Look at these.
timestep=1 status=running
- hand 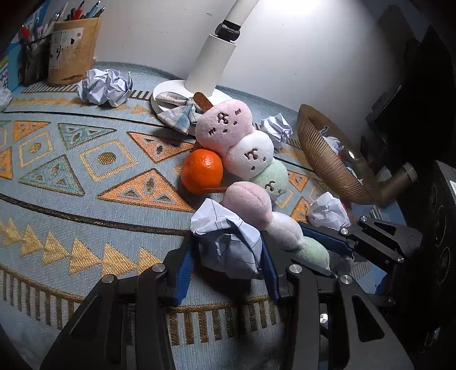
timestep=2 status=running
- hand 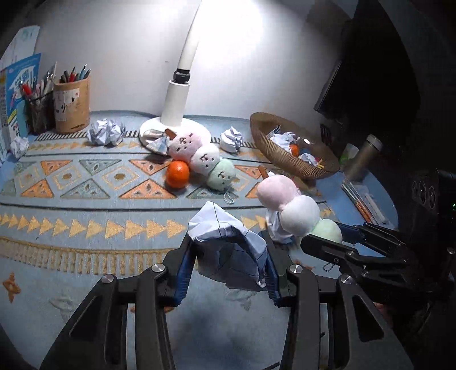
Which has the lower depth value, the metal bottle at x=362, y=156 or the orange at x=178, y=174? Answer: orange
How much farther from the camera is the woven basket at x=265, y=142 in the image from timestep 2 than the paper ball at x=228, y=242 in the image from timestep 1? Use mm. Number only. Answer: 247
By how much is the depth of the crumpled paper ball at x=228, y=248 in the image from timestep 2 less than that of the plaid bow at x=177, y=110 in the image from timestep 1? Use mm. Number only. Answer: 78
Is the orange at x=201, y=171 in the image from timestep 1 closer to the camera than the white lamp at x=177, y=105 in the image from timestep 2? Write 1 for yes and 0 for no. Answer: 1
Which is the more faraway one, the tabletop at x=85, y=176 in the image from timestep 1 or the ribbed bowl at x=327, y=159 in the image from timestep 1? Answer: ribbed bowl
